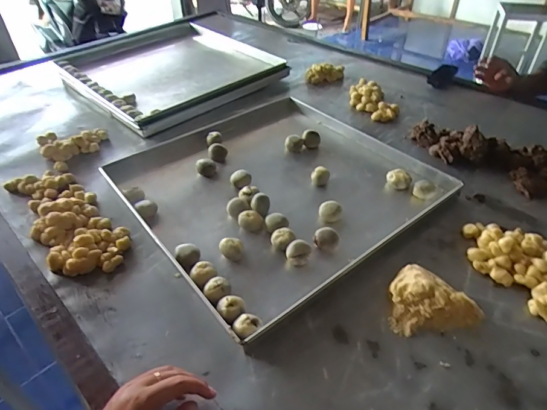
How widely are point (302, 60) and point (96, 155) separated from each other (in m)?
0.739

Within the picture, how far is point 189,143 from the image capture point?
867 millimetres

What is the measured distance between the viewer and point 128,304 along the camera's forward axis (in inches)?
21.92

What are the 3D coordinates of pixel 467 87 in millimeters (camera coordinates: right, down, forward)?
(521, -315, 1036)

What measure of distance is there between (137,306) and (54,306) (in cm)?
11.7

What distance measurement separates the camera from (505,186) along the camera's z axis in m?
0.770

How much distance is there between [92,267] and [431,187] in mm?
604

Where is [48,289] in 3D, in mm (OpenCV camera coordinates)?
(-335, 126, 575)

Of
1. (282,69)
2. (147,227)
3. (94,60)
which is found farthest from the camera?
(94,60)

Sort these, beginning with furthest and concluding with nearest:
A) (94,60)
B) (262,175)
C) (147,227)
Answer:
(94,60) > (262,175) > (147,227)

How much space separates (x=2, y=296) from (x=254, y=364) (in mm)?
1690

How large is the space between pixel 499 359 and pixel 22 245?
0.736 meters

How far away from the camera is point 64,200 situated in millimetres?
711

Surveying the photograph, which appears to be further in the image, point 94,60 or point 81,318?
point 94,60

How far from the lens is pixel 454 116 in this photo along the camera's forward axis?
3.246ft

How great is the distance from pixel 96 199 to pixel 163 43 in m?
0.755

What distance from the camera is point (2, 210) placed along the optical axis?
2.380ft

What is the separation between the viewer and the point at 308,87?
1.129 meters

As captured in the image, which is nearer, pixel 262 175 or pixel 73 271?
pixel 73 271

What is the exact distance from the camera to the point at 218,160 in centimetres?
84.9

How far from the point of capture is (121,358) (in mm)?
500

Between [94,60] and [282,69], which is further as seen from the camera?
[94,60]

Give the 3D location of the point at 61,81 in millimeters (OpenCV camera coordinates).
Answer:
(-642, -373, 1167)
